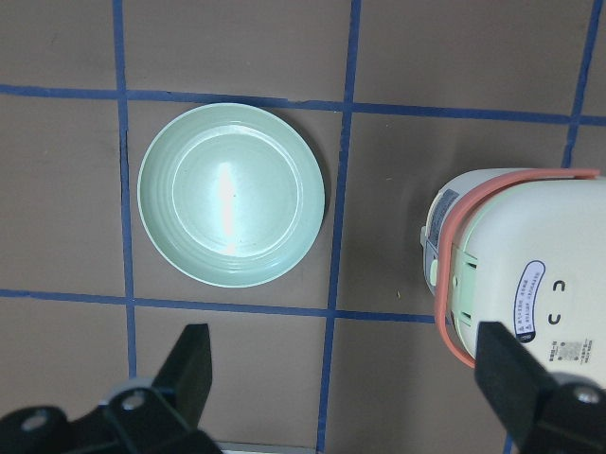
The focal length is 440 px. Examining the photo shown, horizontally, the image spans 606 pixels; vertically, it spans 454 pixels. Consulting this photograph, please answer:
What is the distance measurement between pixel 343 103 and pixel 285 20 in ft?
0.343

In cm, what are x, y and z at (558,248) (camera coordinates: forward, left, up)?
(30.8, -17.7, -1.6)

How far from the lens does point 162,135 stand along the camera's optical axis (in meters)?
0.471

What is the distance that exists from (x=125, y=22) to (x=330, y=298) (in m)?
0.374

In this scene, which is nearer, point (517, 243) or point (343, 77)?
point (517, 243)

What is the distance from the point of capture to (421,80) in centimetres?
46.4

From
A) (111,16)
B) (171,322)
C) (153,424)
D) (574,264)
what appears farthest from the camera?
(171,322)

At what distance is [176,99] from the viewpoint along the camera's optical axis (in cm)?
47.3

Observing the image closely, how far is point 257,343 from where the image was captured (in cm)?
52.1

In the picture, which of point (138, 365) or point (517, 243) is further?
point (138, 365)

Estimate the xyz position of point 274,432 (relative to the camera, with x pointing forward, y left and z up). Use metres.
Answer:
(0.540, 0.041, -0.255)

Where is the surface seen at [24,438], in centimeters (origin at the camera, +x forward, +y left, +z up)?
(9.1, 5.9, -4.5)

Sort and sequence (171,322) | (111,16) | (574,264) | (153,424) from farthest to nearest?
(171,322) → (111,16) → (574,264) → (153,424)

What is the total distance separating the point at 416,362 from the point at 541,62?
1.177ft

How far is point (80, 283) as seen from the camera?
0.513 meters

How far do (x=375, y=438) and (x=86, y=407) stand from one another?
35.9 centimetres

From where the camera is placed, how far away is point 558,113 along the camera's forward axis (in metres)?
0.466

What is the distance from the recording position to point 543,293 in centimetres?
31.3

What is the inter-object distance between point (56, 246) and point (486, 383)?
0.505m

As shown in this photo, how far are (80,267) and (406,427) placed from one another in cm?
43.5

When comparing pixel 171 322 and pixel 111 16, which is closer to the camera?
pixel 111 16

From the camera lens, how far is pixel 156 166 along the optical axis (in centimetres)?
47.9

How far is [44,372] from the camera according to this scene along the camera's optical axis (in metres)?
0.533
